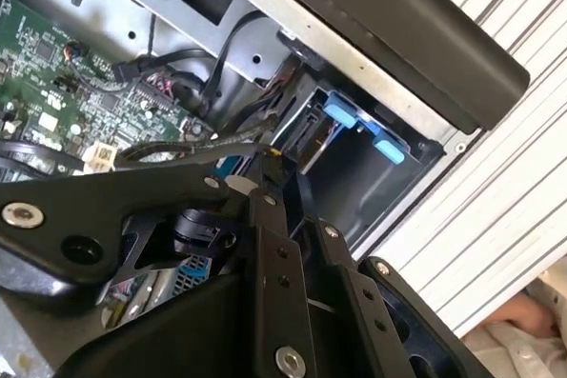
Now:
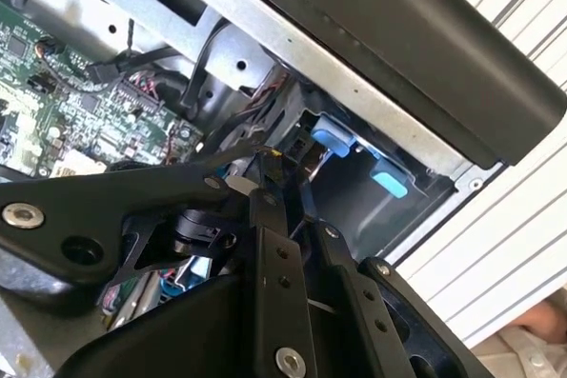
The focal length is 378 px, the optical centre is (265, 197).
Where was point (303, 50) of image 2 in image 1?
[318, 34]
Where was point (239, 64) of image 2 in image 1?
[254, 58]
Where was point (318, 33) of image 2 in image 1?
[331, 21]
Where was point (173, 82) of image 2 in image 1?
[188, 81]
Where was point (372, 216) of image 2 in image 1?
[372, 190]
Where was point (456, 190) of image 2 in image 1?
[445, 153]
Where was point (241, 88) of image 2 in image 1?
[256, 79]
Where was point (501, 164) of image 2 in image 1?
[480, 129]
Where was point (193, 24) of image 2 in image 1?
[216, 23]
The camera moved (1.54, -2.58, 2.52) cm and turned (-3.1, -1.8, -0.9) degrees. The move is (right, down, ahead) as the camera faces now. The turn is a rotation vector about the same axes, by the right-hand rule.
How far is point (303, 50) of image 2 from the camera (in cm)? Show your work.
Match in image 1: (318, 34)
Lens distortion: small
Corrected for the turn = (318, 34) rotated by (3.1, 1.8, 0.9) degrees = (334, 9)
Parallax in y = 9 − 50 = -41 px
Pixels from centre = 9 − 197 = -188 px
Depth = (focal length × move down − pixels from centre × move ahead) ÷ parallax = (378 × (-2.58) − (-188) × 2.52) ÷ (-41) = (-975.24 − (-473.76)) ÷ (-41) = -501.48 ÷ (-41) = 12.2 cm
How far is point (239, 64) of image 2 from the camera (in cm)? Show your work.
Match in image 1: (254, 58)
Lens distortion: small
Corrected for the turn = (254, 58) rotated by (3.1, 1.8, 0.9) degrees = (268, 34)
Parallax in y = 34 − 64 = -30 px
Pixels from centre = 34 − 197 = -163 px
Depth = (focal length × move down − pixels from centre × move ahead) ÷ parallax = (378 × (-2.58) − (-163) × 2.52) ÷ (-30) = (-975.24 − (-410.76)) ÷ (-30) = -564.48 ÷ (-30) = 18.8 cm
